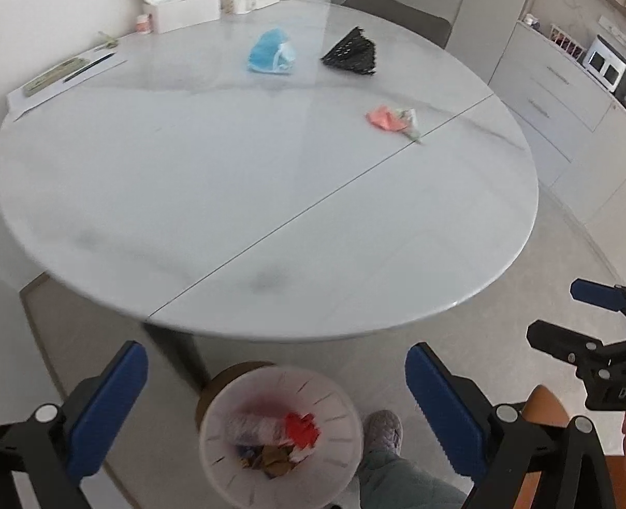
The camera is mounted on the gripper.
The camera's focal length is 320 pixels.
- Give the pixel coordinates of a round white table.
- x=229, y=193
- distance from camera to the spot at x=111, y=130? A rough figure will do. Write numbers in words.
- three hundred eighty-eight millimetres
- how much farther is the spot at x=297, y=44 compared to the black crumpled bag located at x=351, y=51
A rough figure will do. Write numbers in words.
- eighty-seven millimetres
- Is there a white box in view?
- yep
